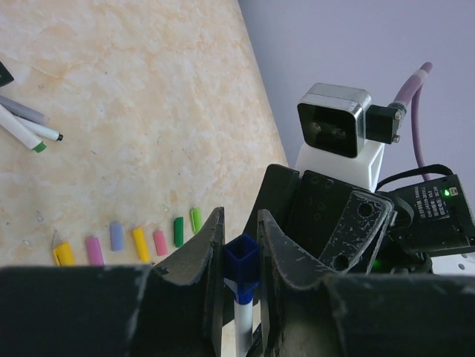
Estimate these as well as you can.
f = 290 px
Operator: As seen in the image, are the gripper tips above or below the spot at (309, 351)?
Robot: Above.
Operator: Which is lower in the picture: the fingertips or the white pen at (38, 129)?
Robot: The fingertips.
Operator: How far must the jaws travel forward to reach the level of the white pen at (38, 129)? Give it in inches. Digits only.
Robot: 5.2
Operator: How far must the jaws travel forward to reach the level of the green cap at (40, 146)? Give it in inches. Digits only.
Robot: 4.5
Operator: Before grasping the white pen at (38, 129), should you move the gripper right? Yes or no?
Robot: No.
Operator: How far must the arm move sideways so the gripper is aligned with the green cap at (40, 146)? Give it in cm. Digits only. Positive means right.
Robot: -19.1
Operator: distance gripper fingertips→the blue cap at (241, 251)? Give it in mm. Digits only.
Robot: 22
